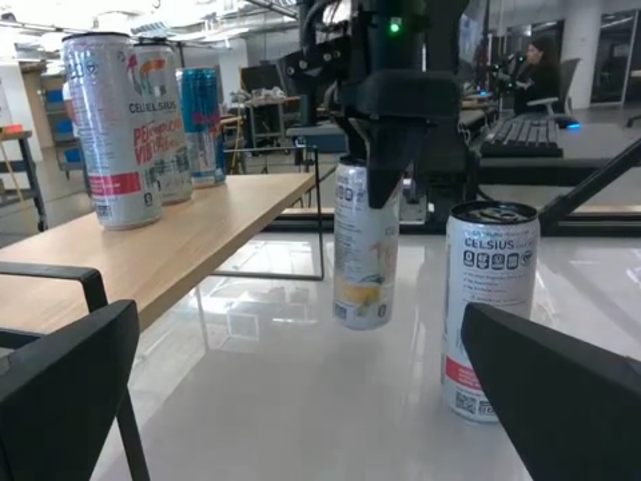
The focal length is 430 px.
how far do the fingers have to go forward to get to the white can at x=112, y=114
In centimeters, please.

26 centimeters.

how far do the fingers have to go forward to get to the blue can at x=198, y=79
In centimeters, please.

42 centimeters.

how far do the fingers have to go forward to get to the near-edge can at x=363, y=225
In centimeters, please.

25 centimeters.

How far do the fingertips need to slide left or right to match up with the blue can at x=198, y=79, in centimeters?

Left 8 centimeters.

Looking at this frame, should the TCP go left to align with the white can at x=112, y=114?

Yep.

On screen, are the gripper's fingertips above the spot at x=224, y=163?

Nope.

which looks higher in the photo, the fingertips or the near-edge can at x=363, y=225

The near-edge can at x=363, y=225.

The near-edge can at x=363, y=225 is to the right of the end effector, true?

Yep.

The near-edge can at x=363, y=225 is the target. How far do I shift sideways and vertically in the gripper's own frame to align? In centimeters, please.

Right 7 centimeters, then down 5 centimeters.

